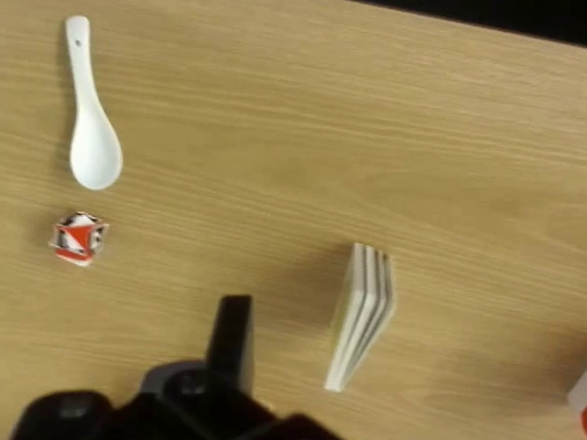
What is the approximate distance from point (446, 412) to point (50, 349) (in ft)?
1.310

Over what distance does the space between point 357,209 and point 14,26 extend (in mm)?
322

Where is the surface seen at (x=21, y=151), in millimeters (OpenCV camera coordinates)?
(-240, -60, 604)

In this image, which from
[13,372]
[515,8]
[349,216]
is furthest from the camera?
[515,8]

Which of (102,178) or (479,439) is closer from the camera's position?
(102,178)

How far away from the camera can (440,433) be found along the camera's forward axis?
0.659 metres

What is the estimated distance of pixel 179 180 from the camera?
1.939ft

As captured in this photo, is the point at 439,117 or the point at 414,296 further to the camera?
the point at 414,296

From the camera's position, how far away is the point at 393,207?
57.6 centimetres

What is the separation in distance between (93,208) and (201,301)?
0.130 m

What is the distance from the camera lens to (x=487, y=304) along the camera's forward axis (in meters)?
0.601

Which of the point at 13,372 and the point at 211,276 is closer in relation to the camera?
the point at 211,276

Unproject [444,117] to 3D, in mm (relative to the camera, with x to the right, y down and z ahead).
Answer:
(122, -83, 543)

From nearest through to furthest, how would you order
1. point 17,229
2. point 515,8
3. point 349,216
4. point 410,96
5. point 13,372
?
point 410,96
point 349,216
point 17,229
point 13,372
point 515,8

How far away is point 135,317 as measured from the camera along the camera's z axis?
0.653m

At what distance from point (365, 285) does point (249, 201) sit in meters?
0.142

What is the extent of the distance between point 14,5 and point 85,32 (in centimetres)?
6.4

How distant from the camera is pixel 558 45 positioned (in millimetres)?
513

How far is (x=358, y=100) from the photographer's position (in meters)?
0.545

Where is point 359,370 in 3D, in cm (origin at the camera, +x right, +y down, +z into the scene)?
(6.4, 14.6, 64.4)

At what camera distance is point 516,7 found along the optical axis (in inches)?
50.01

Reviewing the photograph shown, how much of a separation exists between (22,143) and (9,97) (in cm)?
4.0

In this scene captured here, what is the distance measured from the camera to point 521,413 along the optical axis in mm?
639
